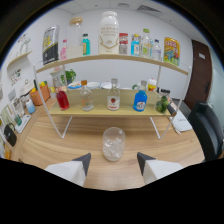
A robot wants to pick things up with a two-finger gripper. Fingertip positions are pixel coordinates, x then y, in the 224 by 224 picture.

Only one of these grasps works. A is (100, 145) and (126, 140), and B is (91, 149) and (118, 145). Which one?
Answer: A

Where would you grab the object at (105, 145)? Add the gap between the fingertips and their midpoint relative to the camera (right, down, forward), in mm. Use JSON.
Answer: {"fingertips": [[100, 140], [128, 141]], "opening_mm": 83, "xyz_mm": [6, 85, 249]}

